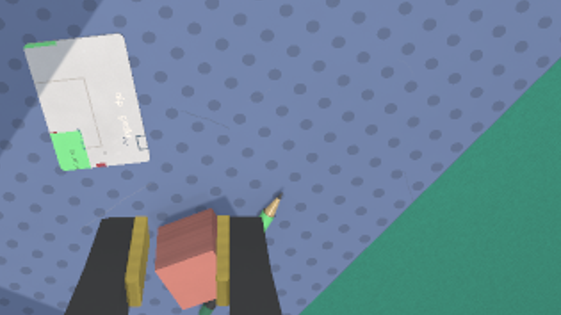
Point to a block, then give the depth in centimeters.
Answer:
[189, 258], 43.2 centimeters

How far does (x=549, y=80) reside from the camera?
1354 mm

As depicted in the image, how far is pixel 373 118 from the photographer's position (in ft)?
1.410

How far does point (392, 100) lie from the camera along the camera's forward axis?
423 mm

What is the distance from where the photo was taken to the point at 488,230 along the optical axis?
5.147 ft

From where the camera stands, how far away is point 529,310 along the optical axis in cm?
173.5

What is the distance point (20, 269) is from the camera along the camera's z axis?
0.477 meters

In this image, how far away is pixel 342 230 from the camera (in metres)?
0.481

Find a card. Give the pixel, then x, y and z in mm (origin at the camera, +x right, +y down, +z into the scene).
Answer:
[88, 100], at (-108, -32, 404)

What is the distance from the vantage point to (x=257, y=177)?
0.448m
